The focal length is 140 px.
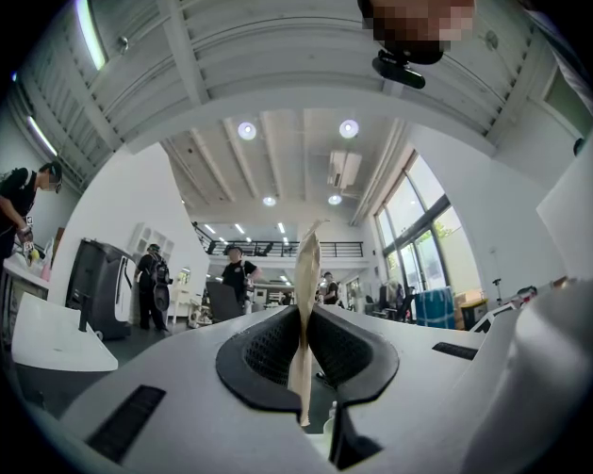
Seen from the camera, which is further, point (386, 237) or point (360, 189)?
point (360, 189)

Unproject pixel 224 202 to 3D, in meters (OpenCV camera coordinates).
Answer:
(-4.231, -2.054, 7.812)

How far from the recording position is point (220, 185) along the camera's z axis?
6.499 m

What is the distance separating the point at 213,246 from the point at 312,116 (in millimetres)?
7589

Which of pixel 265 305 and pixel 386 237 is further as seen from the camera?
pixel 386 237

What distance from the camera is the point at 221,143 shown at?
4.728 meters

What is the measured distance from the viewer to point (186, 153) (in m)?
4.763

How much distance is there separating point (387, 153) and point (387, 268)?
393.9 centimetres

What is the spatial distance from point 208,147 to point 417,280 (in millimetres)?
8646

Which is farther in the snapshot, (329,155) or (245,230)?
(245,230)

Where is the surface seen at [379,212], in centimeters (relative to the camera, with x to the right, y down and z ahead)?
(350.5, -103.8, 548.0)

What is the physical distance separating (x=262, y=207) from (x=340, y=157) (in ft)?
15.535

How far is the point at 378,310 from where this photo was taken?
159.56 inches

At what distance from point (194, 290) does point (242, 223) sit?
4.276 m

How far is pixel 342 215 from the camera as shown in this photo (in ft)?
23.081

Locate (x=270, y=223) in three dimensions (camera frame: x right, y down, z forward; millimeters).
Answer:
(-1342, -671, 7166)

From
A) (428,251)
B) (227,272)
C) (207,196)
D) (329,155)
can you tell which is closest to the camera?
(227,272)

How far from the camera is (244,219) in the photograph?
734.9cm

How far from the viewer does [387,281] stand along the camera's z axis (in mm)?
4293

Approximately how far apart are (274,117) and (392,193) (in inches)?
191.23

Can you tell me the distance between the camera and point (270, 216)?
730.6 centimetres

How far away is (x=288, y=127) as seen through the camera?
4.246 metres

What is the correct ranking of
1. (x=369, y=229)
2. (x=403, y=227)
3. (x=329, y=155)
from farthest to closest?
1. (x=369, y=229)
2. (x=329, y=155)
3. (x=403, y=227)
